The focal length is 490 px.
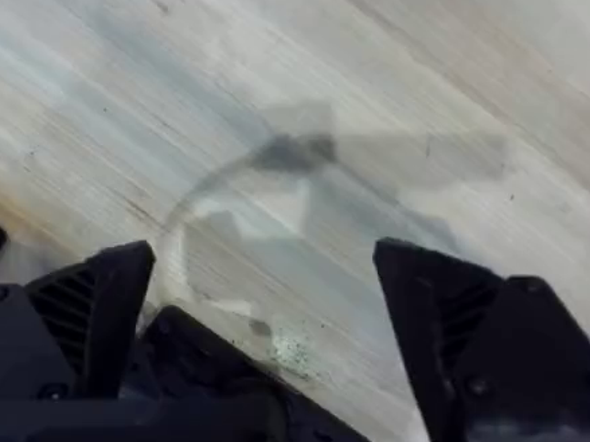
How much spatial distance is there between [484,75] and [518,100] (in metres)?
0.028

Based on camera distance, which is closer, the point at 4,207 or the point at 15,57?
the point at 15,57

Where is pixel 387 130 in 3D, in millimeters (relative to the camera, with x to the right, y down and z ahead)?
(63, -62, 341)

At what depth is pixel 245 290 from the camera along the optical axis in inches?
14.26

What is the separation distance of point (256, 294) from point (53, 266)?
6.03 inches

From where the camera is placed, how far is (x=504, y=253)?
0.360 m

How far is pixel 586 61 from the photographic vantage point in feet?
1.096

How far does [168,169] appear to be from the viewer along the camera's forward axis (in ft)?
1.126

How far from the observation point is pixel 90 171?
34.2 cm

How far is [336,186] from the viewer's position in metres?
0.348

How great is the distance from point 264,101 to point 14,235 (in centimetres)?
20.9

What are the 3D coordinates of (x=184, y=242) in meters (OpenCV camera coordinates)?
(-0.081, 0.016, 0.354)

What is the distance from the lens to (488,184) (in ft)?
1.146

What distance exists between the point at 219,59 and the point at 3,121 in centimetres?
16.0

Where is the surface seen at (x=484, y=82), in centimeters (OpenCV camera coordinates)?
(12.5, -9.2, 33.5)

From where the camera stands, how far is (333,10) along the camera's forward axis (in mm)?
324

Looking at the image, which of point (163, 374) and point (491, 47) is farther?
point (163, 374)

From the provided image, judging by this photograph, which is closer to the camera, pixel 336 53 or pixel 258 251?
pixel 336 53

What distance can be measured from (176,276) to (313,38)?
0.193 metres

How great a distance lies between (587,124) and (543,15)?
0.256 feet

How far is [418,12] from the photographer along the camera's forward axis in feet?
1.069
